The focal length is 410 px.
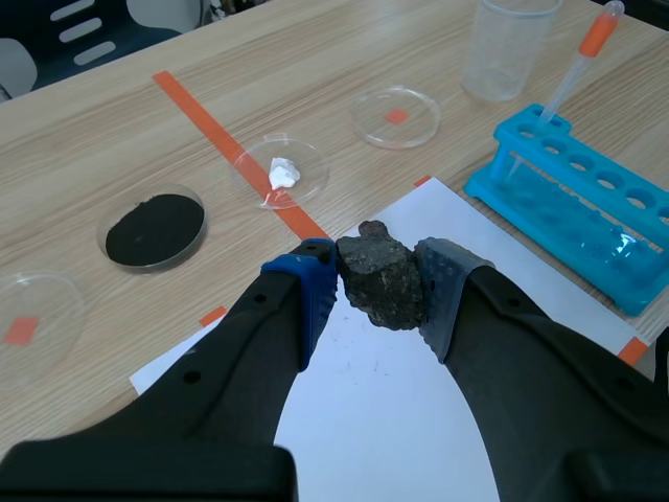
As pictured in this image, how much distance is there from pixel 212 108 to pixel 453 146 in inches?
10.10

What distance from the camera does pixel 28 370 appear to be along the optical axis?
281mm

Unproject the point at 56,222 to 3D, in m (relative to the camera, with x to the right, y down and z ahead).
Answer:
(-0.246, -0.032, 0.356)

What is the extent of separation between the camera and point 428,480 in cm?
24.1

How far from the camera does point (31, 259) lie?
333 mm

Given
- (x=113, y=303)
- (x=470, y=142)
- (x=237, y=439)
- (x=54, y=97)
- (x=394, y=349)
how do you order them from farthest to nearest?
(x=54, y=97), (x=470, y=142), (x=113, y=303), (x=394, y=349), (x=237, y=439)

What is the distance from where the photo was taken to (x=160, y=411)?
7.0 centimetres

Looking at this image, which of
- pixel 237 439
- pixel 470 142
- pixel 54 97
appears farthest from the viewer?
pixel 54 97

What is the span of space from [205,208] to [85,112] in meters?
0.209

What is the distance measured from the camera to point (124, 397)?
0.272 meters

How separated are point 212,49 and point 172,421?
1.767 feet

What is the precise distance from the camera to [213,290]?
1.036ft

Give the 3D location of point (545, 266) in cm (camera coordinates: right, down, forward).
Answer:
(16.3, 0.6, 32.3)

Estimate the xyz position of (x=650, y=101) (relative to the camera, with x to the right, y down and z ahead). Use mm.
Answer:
(336, -169, 438)

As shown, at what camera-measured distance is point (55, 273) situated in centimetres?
32.6

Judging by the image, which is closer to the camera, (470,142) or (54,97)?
(470,142)

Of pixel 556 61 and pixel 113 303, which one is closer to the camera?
pixel 113 303

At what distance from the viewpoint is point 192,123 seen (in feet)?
1.402

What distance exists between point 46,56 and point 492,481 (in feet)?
3.951

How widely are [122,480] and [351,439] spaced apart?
224 millimetres

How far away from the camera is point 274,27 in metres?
0.534

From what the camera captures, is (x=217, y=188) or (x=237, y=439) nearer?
(x=237, y=439)

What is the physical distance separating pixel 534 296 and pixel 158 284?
288mm
